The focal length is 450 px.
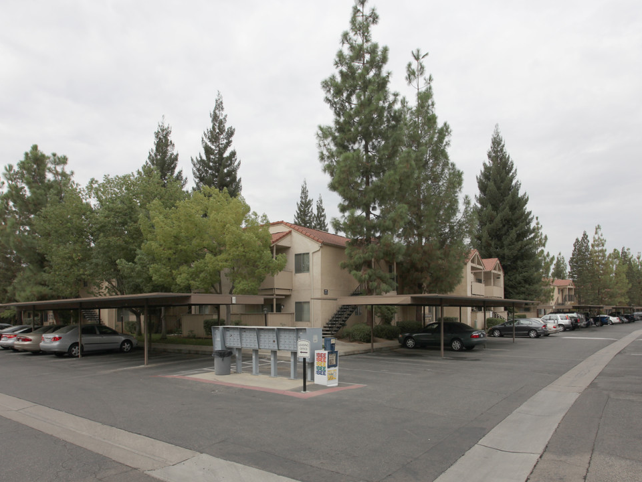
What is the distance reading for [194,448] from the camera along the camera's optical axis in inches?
265

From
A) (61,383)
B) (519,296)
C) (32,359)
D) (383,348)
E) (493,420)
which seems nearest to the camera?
(493,420)

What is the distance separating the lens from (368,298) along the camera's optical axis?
2010 centimetres

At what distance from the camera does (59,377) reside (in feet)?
46.4

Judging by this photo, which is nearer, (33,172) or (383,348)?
(383,348)

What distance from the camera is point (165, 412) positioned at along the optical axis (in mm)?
9114

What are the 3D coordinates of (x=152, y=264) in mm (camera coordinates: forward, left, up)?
(23987, 9041, -1234)

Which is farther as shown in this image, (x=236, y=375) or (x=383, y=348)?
(x=383, y=348)

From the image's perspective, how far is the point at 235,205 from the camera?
76.2ft

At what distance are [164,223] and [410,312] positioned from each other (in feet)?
64.4

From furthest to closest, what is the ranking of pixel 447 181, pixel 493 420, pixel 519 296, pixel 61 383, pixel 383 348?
1. pixel 519 296
2. pixel 447 181
3. pixel 383 348
4. pixel 61 383
5. pixel 493 420

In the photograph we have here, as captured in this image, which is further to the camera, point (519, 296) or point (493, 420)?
point (519, 296)

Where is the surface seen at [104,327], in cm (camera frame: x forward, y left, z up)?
(2293, 1107, -440)

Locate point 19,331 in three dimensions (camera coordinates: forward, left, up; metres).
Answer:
(25.06, 16.84, -5.06)

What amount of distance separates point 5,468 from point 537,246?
172 ft

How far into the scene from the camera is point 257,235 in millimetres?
23513

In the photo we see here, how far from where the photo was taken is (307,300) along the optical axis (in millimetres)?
27675

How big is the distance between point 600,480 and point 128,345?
71.8 ft

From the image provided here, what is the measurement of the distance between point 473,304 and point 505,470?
2213 cm

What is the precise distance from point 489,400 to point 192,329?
24206 mm

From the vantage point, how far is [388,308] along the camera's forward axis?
29702 mm

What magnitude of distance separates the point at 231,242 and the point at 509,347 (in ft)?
53.4

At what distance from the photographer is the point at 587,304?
60.1 m
